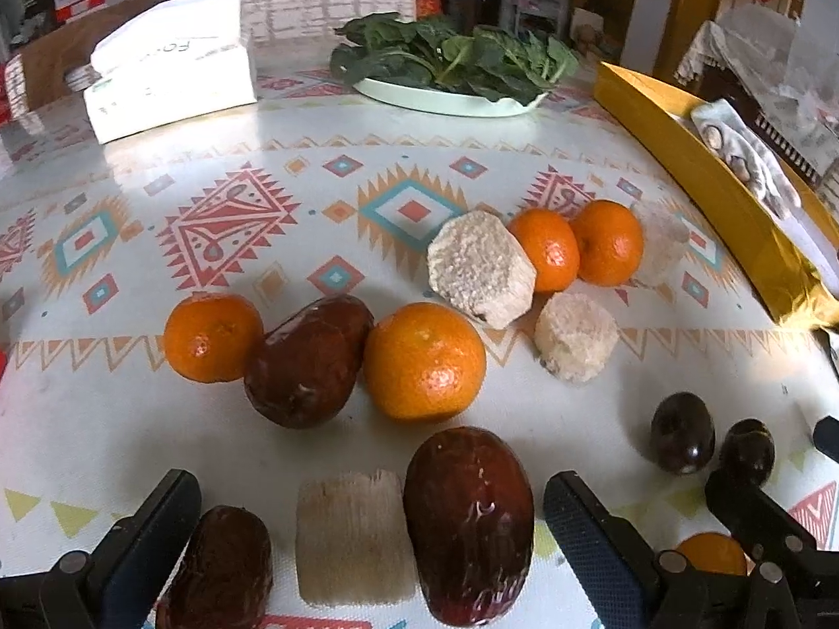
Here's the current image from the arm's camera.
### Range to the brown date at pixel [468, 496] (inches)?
3.3 in

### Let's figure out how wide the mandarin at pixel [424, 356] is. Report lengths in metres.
0.033 m

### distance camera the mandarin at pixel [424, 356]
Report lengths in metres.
0.104 m

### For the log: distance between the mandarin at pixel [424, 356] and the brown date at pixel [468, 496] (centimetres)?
3.8 cm

